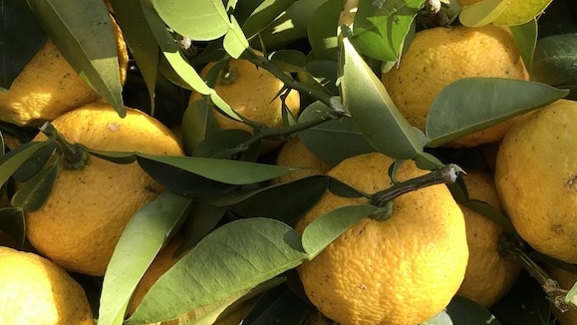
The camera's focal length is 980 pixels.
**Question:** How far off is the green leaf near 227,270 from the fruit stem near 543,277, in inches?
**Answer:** About 5.5 in

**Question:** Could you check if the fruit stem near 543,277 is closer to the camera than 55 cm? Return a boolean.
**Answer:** True

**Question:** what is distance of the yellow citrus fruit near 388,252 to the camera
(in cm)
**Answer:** About 39.2 cm

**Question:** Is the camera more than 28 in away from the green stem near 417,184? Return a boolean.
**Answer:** False

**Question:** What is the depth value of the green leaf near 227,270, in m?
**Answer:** About 0.382 m

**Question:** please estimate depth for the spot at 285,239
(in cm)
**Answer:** About 38.6 cm

